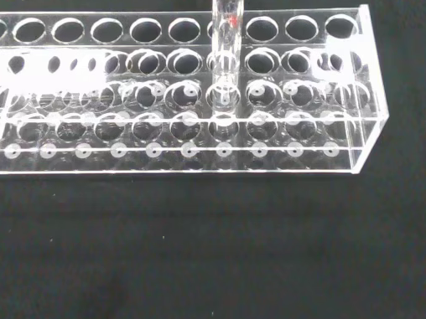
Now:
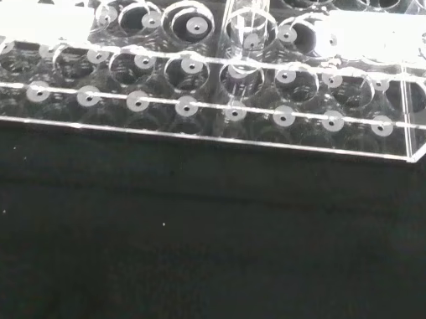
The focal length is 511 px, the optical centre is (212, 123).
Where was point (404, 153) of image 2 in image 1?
[349, 167]
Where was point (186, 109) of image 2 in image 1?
[189, 152]
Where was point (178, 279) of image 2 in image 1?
[193, 273]
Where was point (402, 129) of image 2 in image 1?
[345, 151]
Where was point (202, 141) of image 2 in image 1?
[205, 174]
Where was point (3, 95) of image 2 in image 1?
[57, 155]
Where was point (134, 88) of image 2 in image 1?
[150, 141]
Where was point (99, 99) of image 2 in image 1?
[126, 151]
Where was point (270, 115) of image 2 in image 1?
[249, 151]
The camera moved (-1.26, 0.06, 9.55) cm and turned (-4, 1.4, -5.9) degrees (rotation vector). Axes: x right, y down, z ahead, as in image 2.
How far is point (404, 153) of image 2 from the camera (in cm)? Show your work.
Same point in image 1: (349, 167)
Lens distortion: small
With the camera's turn undone = (349, 167) rotated by (4, -1.4, 5.9) degrees = (332, 144)
Parallax in x = 332 - 404 = -72 px
Pixels from centre = 332 - 212 = 120 px
Depth = (focal length · move right - pixels from centre · move ahead) / parallax = (511 · (-1.26) - 120 · 9.55) / (-72) = (-643.86 - 1146) / (-72) = -1789.86 / (-72) = 24.9 cm
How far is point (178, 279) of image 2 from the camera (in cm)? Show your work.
Same point in image 1: (193, 273)
Lens distortion: small
With the camera's turn undone = (193, 273) rotated by (4, -1.4, 5.9) degrees = (168, 232)
Parallax in y = 232 - 279 = -47 px
Pixels from centre = 232 - 123 = 109 px
Depth = (focal length · move down - pixels from centre · move ahead) / parallax = (511 · 0.06 - 109 · 9.55) / (-47) = (30.66 - 1040.95) / (-47) = -1010.29 / (-47) = 21.5 cm
